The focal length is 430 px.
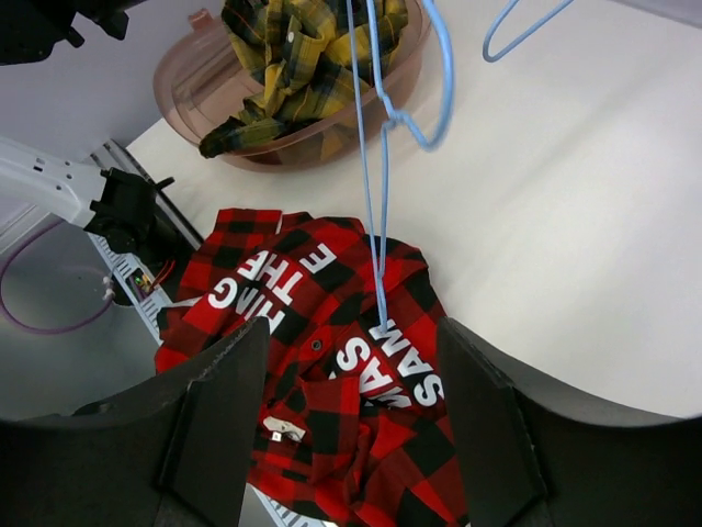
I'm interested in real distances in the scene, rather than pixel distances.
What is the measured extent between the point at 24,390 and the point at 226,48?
2.020 ft

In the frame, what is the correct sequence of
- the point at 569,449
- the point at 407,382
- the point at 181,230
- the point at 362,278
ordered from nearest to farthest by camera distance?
the point at 569,449, the point at 407,382, the point at 362,278, the point at 181,230

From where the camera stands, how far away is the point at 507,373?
0.307 feet

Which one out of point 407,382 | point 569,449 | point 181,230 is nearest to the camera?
point 569,449

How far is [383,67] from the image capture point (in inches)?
23.92

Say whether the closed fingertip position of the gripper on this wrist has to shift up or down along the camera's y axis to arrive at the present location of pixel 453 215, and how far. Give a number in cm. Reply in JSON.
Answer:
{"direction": "up", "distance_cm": 8.8}

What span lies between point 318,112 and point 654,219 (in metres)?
0.432

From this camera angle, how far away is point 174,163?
731mm

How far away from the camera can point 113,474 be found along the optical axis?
57mm

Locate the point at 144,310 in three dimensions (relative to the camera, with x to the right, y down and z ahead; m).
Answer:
(-0.303, 0.060, 0.614)

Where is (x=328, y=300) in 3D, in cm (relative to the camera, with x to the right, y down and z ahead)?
(-3.0, 3.5, 47.9)

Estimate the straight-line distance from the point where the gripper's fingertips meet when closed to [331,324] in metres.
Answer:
0.338

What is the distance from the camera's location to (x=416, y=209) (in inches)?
22.81

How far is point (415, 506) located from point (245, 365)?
331 mm

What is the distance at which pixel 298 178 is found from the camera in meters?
0.650

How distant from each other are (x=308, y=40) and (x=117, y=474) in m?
0.554

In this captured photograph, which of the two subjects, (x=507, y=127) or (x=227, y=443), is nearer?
(x=227, y=443)

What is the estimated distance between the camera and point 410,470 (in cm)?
39.2

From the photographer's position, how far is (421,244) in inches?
21.83

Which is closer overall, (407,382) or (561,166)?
(407,382)

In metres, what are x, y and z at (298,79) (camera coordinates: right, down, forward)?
(-0.073, -0.245, 0.555)

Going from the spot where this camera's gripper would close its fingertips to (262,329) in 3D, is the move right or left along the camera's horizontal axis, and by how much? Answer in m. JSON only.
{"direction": "left", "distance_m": 0.029}

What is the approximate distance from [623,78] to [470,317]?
0.412m

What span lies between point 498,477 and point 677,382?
45.0cm

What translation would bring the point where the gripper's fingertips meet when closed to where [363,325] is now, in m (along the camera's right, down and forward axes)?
(0.011, 0.042, 0.316)

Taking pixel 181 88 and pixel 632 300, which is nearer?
pixel 632 300

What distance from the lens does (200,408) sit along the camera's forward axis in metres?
0.087
